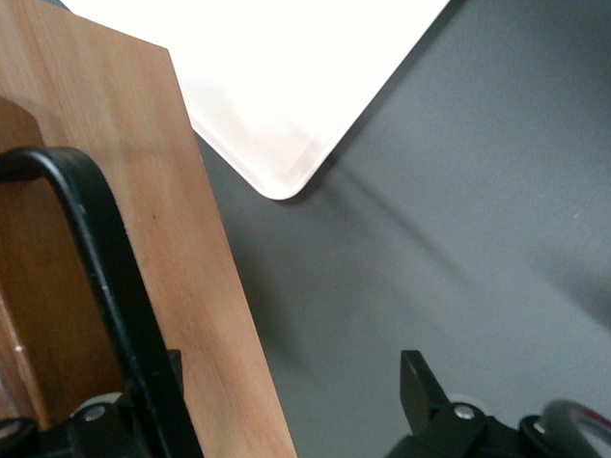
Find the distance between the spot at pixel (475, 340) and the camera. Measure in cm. About 32.9 centimeters
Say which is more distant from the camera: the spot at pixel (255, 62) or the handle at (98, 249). The spot at pixel (255, 62)
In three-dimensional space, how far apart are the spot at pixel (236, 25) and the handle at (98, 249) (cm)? About 32.6 centimeters
